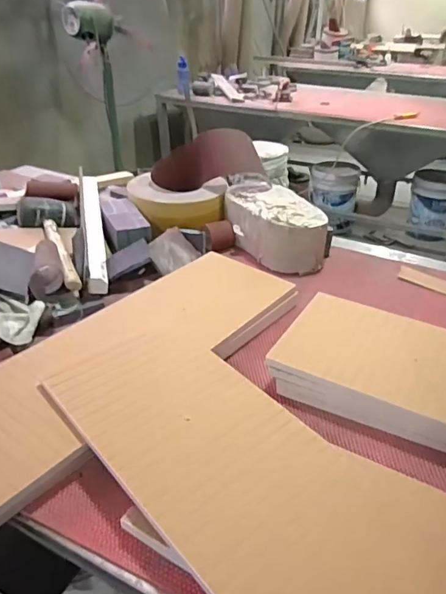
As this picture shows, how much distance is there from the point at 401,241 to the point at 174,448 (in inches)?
91.61

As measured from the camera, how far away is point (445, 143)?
7.312 feet

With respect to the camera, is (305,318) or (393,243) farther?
(393,243)

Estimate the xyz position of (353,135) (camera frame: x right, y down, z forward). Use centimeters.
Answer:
(65.1, -79.4, 230.2)

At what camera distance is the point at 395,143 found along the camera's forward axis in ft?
7.612

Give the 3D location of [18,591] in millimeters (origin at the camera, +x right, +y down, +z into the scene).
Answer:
(-349, 509, 812)

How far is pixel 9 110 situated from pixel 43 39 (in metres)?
0.352

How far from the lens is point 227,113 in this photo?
254.0 cm

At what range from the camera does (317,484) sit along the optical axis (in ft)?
1.712

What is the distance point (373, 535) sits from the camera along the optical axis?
18.38 inches

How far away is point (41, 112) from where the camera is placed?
2.184 m

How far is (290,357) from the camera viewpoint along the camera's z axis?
2.303ft

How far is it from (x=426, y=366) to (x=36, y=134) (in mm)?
2047

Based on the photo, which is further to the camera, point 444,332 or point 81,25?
point 81,25

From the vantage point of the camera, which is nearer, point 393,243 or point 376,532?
point 376,532

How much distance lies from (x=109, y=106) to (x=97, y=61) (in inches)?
6.90

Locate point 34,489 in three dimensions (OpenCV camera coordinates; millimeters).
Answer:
(-221, 230, 564)

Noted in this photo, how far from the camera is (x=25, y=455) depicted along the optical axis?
59.0 cm

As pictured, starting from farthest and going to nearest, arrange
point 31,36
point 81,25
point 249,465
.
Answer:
1. point 31,36
2. point 81,25
3. point 249,465

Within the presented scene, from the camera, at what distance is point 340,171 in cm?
250.4

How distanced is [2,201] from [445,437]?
1.031 meters

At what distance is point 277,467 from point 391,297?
20.57 inches

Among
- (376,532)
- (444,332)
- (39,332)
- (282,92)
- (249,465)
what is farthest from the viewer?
(282,92)
